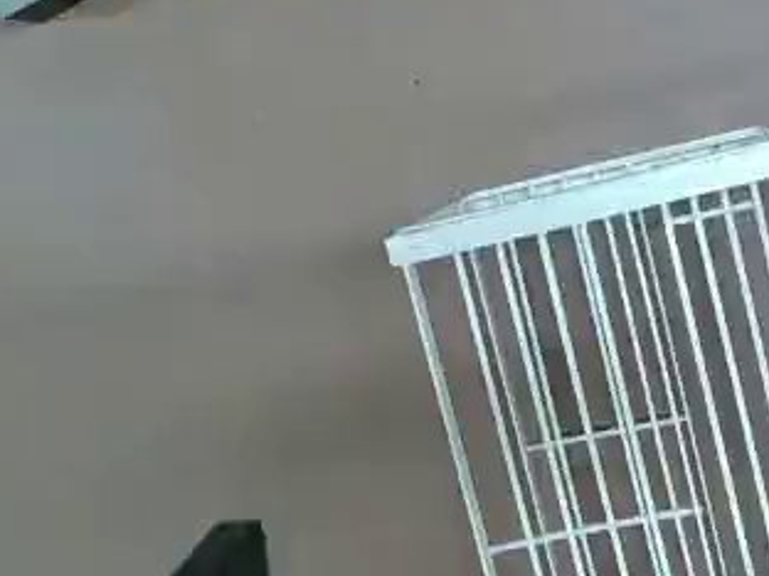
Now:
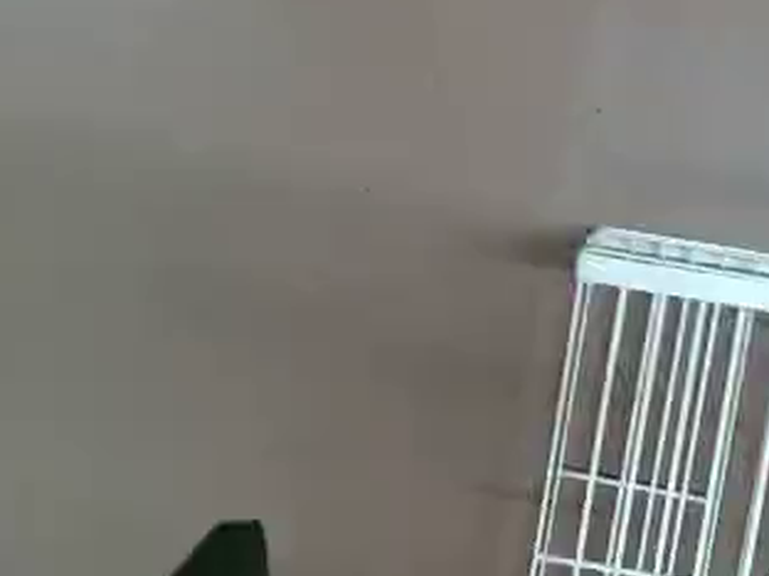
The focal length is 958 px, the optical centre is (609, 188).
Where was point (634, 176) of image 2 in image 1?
[474, 134]
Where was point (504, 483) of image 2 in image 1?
[476, 481]
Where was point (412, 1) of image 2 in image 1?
[190, 53]
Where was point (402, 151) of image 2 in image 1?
[244, 202]
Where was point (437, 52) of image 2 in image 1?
[235, 93]
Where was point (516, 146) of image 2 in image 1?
[349, 153]
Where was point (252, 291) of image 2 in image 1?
[162, 395]
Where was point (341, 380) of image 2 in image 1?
[281, 445]
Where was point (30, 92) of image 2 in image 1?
out of view
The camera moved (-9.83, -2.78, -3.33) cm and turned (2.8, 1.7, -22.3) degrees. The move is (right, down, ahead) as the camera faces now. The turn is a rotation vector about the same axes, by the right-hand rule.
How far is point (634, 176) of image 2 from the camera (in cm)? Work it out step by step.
In image 1: (474, 134)
Lens distortion: small
With the camera's turn undone = (474, 134) rotated by (-2.8, -1.7, 22.3) degrees = (468, 127)
Disparity in x = 468 - 634 = -166 px
Pixels from centre = 468 - 609 = -141 px
Depth = (focal length * move right - pixels from centre * move ahead) / disparity = (958 * (-9.83) - (-141) * (-3.33)) / (-166) = (-9417.14 - 469.53) / (-166) = -9886.67 / (-166) = 59.6 cm
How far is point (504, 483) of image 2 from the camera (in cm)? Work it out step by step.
In image 1: (476, 481)
Lens distortion: small
With the camera's turn undone = (476, 481) rotated by (-2.8, -1.7, 22.3) degrees = (333, 454)
Disparity in x = 333 - 504 = -171 px
Pixels from centre = 333 - 609 = -276 px
Depth = (focal length * move right - pixels from centre * move ahead) / disparity = (958 * (-9.83) - (-276) * (-3.33)) / (-171) = (-9417.14 - 919.08) / (-171) = -10336.22 / (-171) = 60.4 cm
